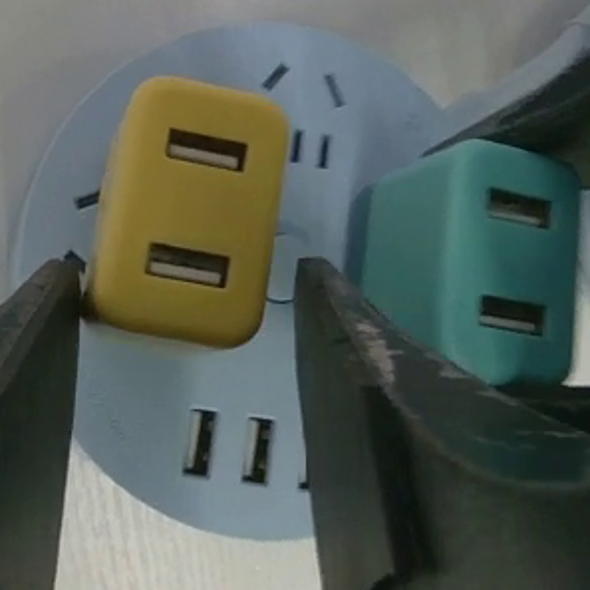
### Suppose a hand passes sideways just in front of the lens, blocking the teal plug at x=463, y=269 later than the round blue socket. From which side, left or right, did it enter?
left

### When pixel columns are numbered from the left, which object has the smaller column index, the teal plug at x=463, y=269 or the yellow plug at x=195, y=167?
the yellow plug

### Which of the round blue socket or the teal plug at x=463, y=269 would a wiper moving upward from the image's bottom border reach sooner?
the round blue socket

### Suppose you stand behind the camera facing the same way. Which shoulder, left or right, is the round blue socket farther from?
right

### For someone facing the lens head-on, which arm, left or right, would have to reach across their body to touch the yellow plug at x=195, y=167?
left

